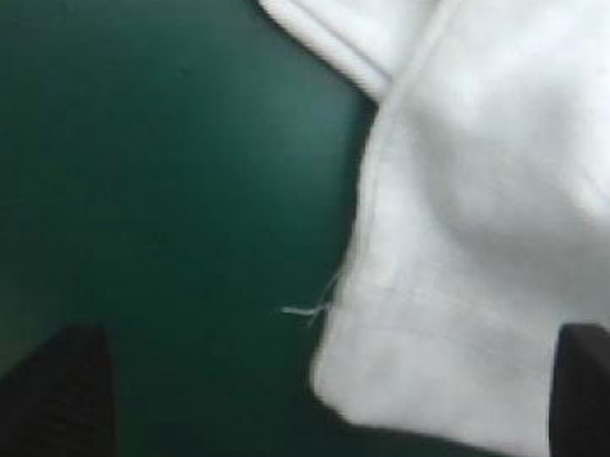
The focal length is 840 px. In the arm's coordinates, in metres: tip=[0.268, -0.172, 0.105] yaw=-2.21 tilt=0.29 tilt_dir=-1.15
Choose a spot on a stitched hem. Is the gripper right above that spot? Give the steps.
Stitched hem: at (449, 308)
Where the gripper would land: (315, 322)
Error right in the image ~ 0.024 m
Error up in the image ~ 0.001 m
Image right, in the arm's axes = (cos(yaw), sin(yaw)) = (cos(-2.21), sin(-2.21)) = (-0.597, -0.803)
Image up, in the arm's axes = (-sin(yaw), cos(yaw)) = (0.803, -0.597)
Move = error right * image right + error up * image up = 0.024 * (-0.597, -0.803) + 0.001 * (0.803, -0.597) = (-0.014, -0.020) m
Goal = tip + move = (0.268, -0.172) + (-0.014, -0.020) = (0.254, -0.192) m
Distance to move = sqrt((-0.014)**2 + (-0.020)**2) = 0.024 m
Lined up (within 0.02 m)? 0.024 >= 0.02, so no
